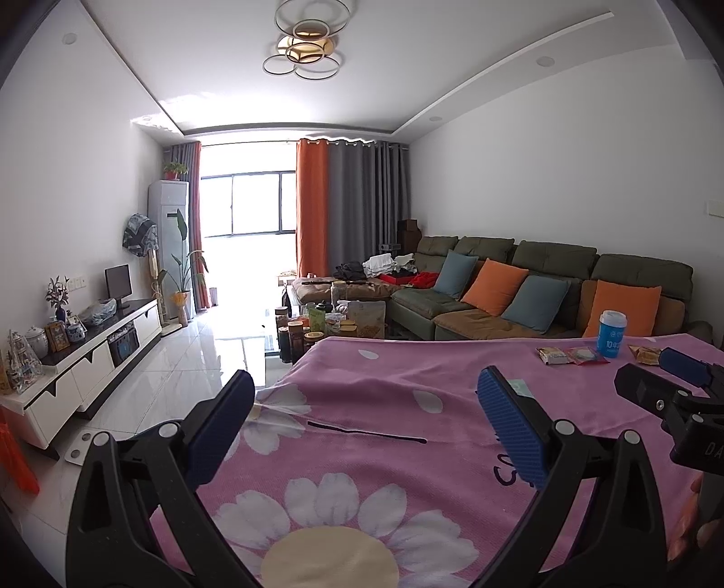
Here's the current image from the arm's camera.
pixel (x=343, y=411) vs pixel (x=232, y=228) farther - pixel (x=232, y=228)
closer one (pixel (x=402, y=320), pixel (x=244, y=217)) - pixel (x=402, y=320)
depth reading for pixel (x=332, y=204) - 3.61 m
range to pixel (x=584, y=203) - 1.38 m
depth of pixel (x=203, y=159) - 3.10 m
